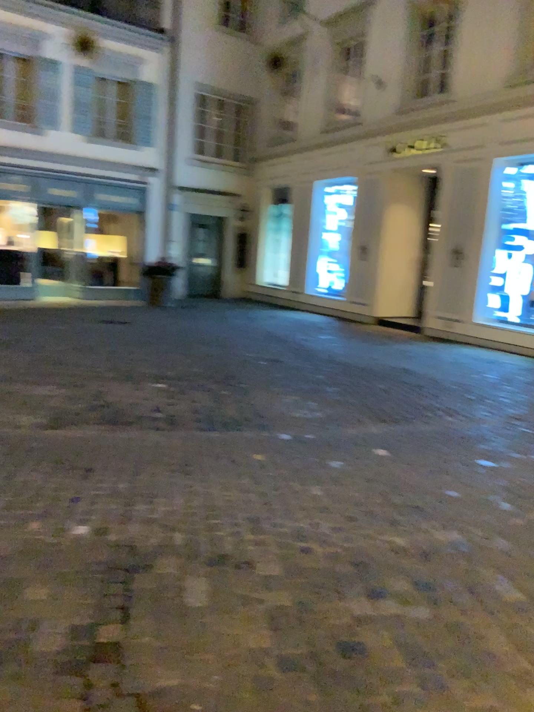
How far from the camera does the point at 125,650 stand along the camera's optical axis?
1970 mm

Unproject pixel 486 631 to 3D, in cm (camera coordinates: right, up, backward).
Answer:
(80, -103, -215)

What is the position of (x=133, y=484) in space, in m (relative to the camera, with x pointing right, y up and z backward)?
(-0.74, -0.76, -3.30)

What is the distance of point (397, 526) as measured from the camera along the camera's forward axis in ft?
9.70

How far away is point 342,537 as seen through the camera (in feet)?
9.22

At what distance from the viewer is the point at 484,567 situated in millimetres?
2590

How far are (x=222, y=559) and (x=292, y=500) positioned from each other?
29.0 inches

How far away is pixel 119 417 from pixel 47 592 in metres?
2.39

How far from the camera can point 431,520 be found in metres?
3.04

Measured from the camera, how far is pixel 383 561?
2594 mm

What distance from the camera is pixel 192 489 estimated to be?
3266 millimetres

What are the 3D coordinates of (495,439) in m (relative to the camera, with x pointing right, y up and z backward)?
(1.70, -0.68, -4.40)

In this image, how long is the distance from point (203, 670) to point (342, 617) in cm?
57

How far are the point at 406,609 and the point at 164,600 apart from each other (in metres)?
0.92

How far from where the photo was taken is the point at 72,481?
3293 millimetres

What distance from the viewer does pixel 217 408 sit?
4.98m

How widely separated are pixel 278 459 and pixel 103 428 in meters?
1.34
